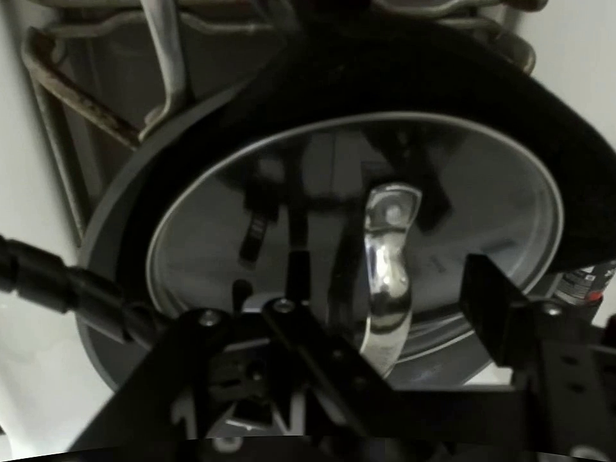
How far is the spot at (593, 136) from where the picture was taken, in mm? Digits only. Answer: 157
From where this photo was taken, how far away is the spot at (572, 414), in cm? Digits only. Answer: 7.9
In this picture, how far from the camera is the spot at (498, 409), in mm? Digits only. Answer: 91
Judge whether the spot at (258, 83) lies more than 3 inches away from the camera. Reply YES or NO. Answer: YES
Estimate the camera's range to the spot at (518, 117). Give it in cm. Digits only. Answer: 14.7
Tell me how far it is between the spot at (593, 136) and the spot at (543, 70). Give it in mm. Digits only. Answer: 105
